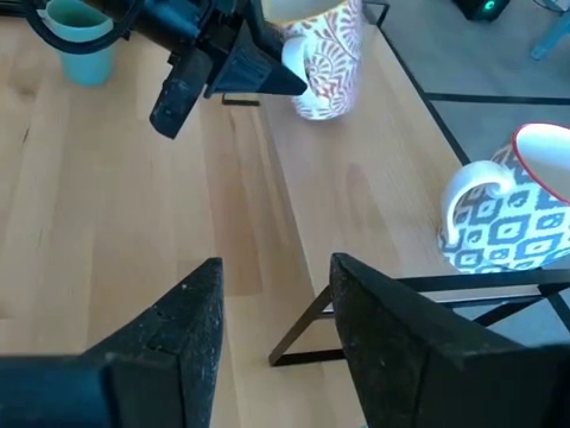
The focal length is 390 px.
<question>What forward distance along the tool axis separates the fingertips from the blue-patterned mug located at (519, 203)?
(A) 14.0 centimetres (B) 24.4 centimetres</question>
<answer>A</answer>
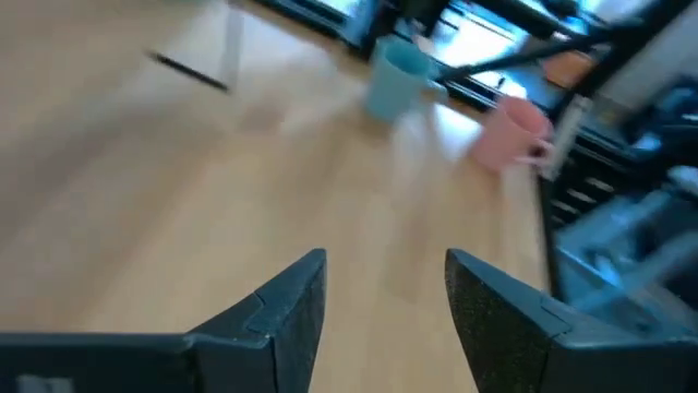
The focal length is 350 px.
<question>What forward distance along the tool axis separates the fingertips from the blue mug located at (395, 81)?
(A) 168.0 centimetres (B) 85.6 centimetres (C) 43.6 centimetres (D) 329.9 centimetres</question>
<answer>C</answer>
